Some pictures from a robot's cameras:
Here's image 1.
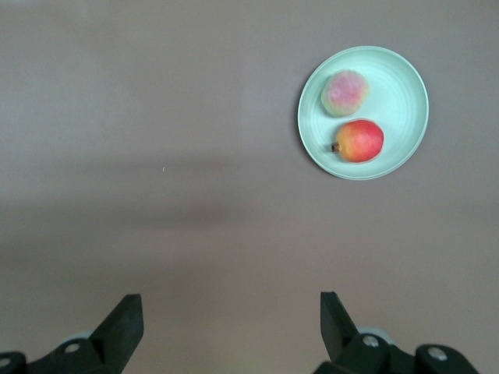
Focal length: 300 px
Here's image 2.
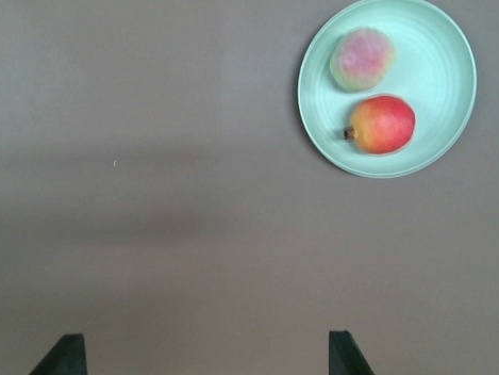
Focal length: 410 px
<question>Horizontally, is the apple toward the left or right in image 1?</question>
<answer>right</answer>
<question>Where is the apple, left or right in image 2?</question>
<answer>right</answer>
